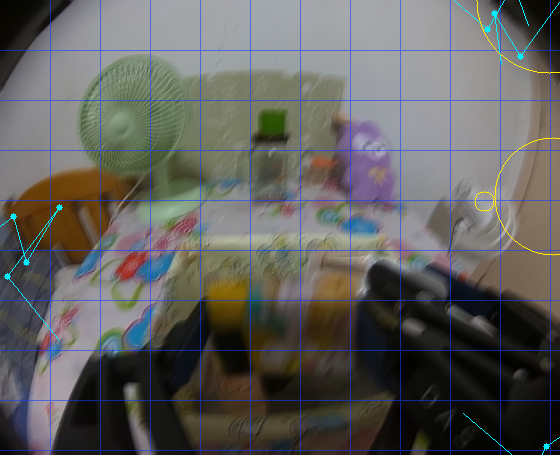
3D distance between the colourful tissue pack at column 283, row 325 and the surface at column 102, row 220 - 72.6 cm
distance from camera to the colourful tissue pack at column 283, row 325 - 9.4 cm
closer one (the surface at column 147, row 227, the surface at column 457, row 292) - the surface at column 457, row 292
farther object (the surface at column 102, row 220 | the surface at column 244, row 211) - the surface at column 102, row 220
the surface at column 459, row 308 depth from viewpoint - 9.5 cm
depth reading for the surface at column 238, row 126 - 46.2 cm
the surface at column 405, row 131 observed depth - 48.9 cm
